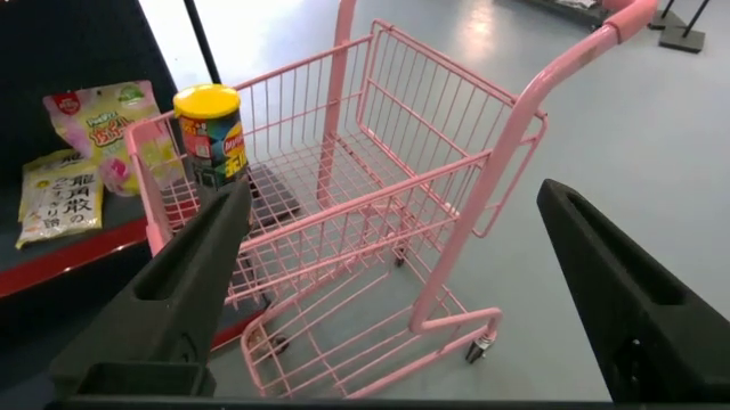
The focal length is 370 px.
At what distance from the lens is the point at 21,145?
79.5cm

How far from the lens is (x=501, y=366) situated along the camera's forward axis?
1.029m

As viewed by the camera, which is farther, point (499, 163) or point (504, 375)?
point (504, 375)

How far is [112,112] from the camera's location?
2.180ft

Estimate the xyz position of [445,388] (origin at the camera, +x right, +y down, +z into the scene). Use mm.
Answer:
(223, 487, 992)

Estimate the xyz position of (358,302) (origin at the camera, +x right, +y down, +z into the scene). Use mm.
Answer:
(-8, 288, 1112)

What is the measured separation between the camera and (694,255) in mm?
1301

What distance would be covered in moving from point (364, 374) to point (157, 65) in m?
0.893

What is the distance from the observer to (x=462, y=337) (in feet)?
3.110

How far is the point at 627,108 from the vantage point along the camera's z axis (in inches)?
74.22

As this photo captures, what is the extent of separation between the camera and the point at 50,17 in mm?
696

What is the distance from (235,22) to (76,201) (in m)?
2.302

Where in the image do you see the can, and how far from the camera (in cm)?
(213,144), 42.4 cm

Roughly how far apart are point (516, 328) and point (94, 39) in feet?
4.098

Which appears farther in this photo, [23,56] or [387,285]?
[387,285]

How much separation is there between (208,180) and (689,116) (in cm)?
234.0

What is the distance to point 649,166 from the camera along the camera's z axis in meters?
1.596

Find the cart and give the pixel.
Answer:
[457, 195]

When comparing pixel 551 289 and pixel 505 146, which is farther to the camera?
pixel 551 289
